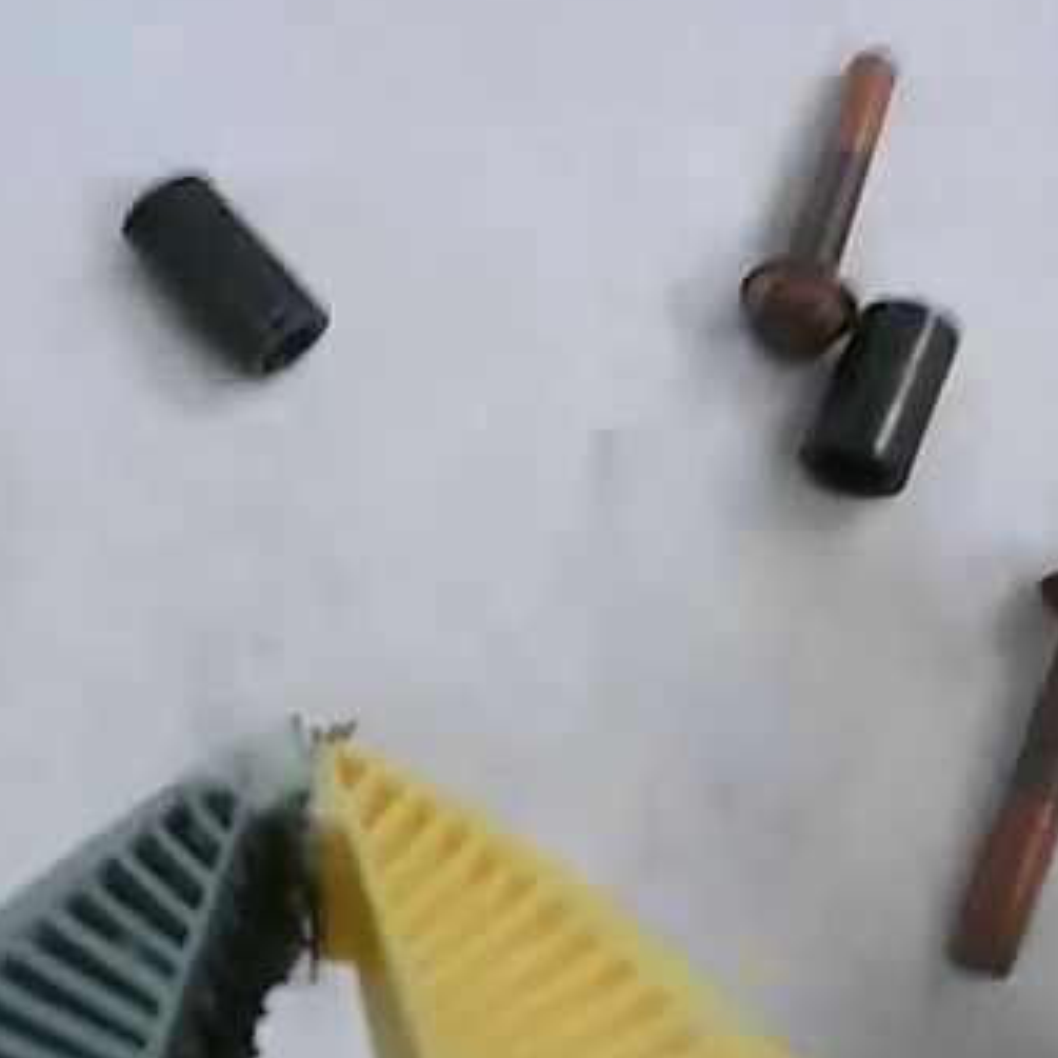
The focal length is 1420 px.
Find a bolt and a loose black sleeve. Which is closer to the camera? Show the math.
Bolt: pixel (825, 210), depth ≈ 25.8 cm
Loose black sleeve: pixel (222, 273), depth ≈ 23.0 cm
Compare the depths: 23.0 < 25.8
Closer: loose black sleeve
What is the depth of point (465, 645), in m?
0.226
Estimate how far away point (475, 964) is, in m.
0.099
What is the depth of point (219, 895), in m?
0.106
